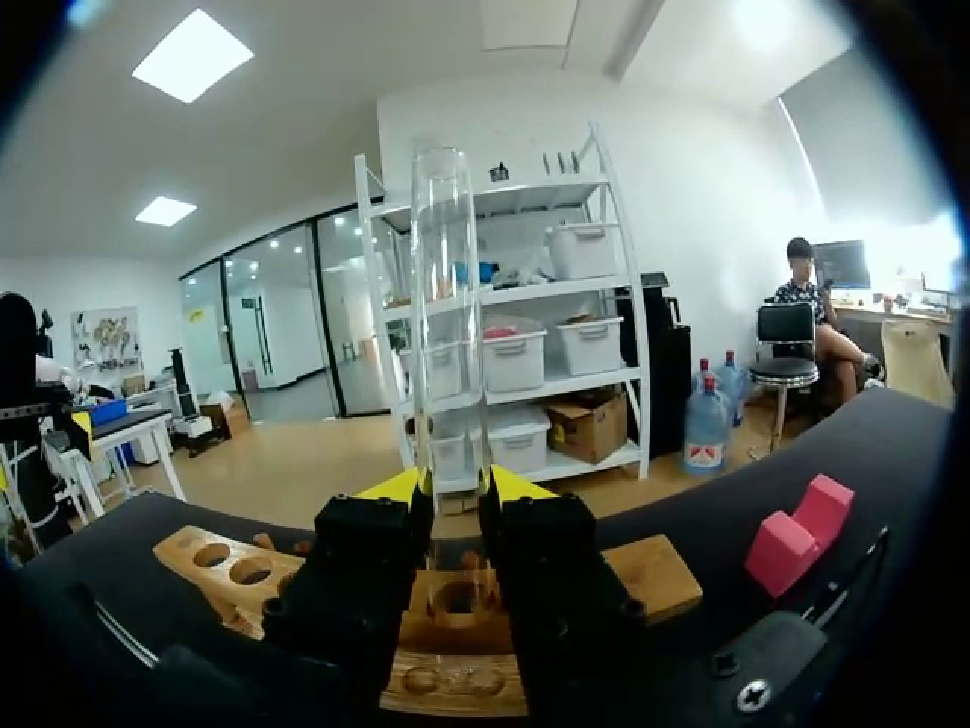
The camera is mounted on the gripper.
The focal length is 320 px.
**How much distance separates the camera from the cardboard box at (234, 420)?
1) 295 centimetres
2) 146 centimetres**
1

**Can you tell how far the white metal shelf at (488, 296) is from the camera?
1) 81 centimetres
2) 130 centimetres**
2

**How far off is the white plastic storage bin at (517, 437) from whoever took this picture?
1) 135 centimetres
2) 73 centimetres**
1

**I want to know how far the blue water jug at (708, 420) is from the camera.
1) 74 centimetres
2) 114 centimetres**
2

